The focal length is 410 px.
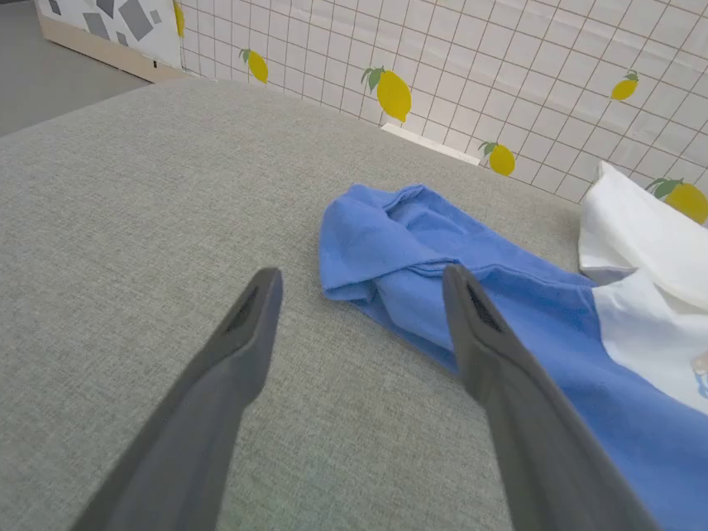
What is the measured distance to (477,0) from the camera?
2.215 feet

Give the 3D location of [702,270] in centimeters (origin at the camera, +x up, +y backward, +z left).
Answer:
(-0.4, -26.1, -22.8)

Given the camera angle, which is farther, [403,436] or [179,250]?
[179,250]

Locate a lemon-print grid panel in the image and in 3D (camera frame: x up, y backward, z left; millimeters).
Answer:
[562,68], at (344, -685, -362)

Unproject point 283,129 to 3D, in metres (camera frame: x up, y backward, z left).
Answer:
(0.114, -0.331, 0.059)

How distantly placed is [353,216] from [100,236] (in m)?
0.137

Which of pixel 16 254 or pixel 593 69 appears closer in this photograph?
pixel 16 254

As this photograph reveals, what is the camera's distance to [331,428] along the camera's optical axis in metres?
0.158

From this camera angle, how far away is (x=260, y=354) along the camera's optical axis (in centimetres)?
9.3

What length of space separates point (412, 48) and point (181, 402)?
83.6 centimetres

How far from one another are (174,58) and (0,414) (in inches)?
43.37

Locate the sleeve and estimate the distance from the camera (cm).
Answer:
(413, 250), 18.8 cm

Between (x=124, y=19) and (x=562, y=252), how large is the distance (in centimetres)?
121.8

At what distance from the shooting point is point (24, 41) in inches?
46.50

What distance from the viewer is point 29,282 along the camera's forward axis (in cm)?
18.5

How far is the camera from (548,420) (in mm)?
65

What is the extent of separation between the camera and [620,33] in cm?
62.3

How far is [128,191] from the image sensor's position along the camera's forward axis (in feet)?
0.792
